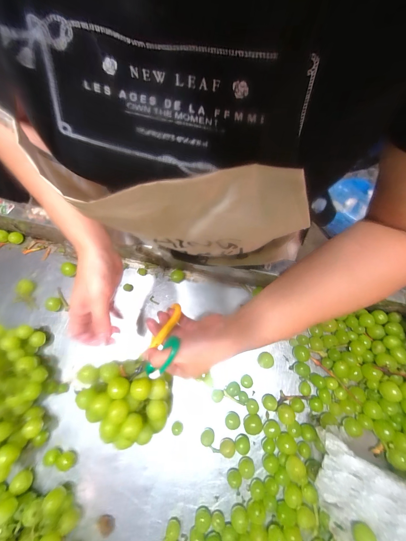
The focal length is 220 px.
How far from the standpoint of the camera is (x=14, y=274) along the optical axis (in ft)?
1.50

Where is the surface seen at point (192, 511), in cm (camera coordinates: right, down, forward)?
(-1.5, 35.7, 33.3)

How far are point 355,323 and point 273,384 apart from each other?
179mm

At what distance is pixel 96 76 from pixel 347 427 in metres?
0.51

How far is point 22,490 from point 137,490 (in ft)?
0.58

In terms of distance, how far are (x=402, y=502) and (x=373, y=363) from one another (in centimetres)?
16.3

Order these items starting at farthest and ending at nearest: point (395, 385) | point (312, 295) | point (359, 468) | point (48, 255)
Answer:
point (48, 255) → point (395, 385) → point (359, 468) → point (312, 295)

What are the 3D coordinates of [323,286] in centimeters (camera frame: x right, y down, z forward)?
(11.9, 1.6, 22.2)

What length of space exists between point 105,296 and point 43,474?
0.35 metres

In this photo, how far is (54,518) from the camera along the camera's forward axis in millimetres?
324

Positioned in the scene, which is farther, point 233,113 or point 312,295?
point 312,295

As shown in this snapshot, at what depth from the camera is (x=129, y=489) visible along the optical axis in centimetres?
34.9

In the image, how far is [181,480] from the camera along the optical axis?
0.34 metres

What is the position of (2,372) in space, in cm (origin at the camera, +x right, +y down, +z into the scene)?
(-31.5, 16.0, 35.3)

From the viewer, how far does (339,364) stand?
14.54 inches

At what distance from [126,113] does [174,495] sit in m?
0.48

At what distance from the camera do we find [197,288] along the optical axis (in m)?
0.44

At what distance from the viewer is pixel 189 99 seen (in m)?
0.14

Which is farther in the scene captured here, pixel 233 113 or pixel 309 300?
pixel 309 300

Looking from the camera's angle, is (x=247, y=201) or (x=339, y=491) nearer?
(x=247, y=201)

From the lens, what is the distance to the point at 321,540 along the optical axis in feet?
1.01

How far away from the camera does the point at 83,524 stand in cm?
33.7

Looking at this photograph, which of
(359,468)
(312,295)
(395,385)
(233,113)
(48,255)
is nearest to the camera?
(233,113)
